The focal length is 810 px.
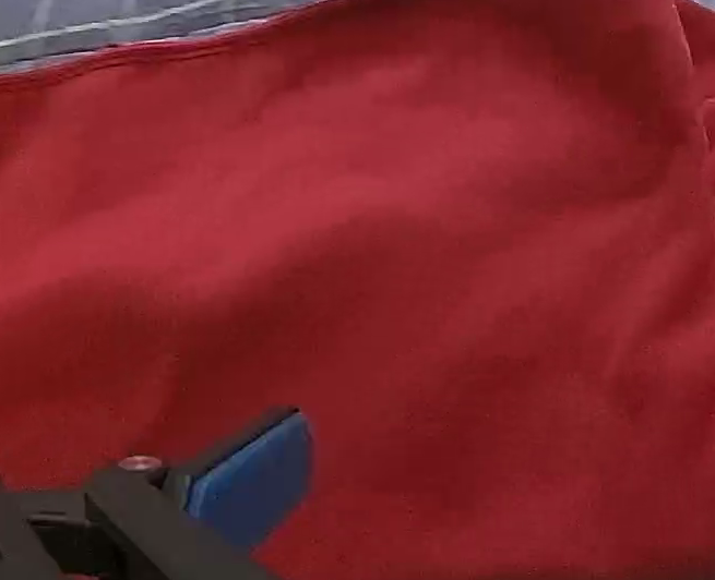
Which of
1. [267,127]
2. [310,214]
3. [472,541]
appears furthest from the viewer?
[267,127]

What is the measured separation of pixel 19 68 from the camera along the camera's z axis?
0.443 metres

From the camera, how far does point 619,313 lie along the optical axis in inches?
10.42

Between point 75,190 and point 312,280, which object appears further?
point 75,190

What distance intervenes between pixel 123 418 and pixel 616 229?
0.207 meters

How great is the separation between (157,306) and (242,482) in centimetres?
21.1

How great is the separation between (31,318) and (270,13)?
0.191 m

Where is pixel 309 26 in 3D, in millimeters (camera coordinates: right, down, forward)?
(-26, -120, 364)

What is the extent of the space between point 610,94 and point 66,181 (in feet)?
0.856

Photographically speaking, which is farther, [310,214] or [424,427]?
[310,214]

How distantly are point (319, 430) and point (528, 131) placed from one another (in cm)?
13.9

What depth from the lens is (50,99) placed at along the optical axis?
0.403 m

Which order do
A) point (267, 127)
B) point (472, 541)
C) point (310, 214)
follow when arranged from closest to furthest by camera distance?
1. point (472, 541)
2. point (310, 214)
3. point (267, 127)

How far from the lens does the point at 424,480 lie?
11.02 inches

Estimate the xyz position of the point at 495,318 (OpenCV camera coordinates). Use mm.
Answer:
(48, 10, 283)

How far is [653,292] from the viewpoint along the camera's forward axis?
261 mm

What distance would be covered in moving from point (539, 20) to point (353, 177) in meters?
0.099

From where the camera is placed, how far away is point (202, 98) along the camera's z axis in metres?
0.378

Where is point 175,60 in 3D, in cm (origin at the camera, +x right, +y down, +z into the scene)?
(-9.5, -11.0, 38.8)

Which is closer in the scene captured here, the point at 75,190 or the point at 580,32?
the point at 580,32

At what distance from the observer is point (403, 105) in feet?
1.096

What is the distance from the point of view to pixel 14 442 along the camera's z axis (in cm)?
33.2

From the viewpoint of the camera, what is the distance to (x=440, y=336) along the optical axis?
286 millimetres
